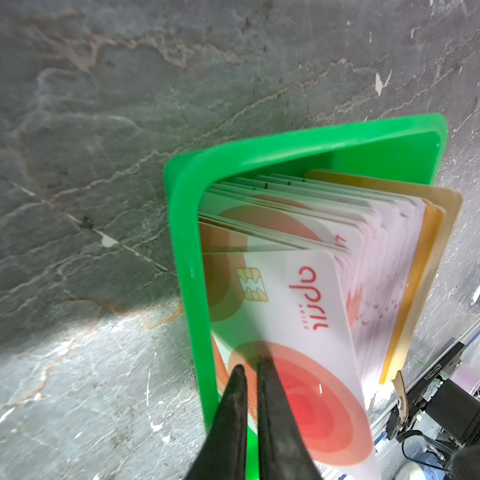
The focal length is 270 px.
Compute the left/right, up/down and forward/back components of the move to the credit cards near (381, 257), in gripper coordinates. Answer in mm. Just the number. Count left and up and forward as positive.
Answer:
-40, 44, 7
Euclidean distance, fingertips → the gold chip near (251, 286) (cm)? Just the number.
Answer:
4
